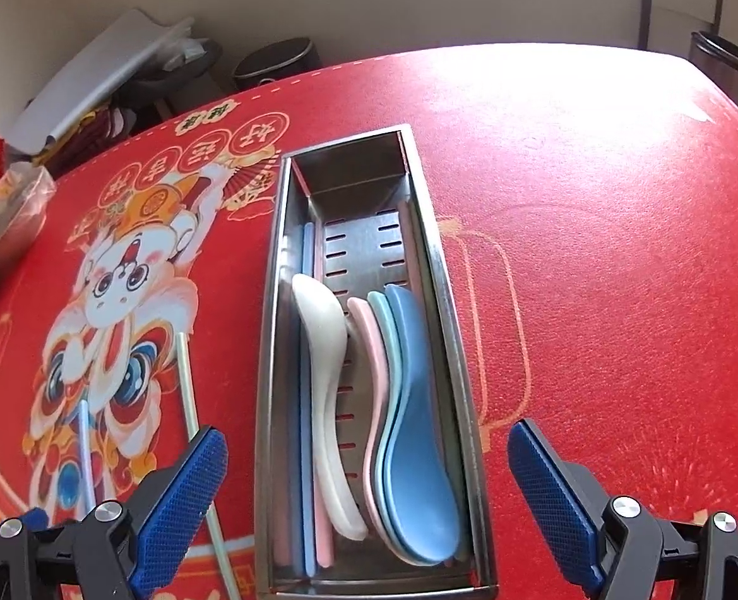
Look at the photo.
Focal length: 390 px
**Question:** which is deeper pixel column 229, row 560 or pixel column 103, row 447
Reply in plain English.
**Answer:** My answer is pixel column 103, row 447.

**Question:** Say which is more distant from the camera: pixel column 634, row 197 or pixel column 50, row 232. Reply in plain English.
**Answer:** Pixel column 50, row 232 is the farther one.

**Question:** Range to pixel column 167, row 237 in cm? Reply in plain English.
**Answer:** That's 32.8 centimeters.

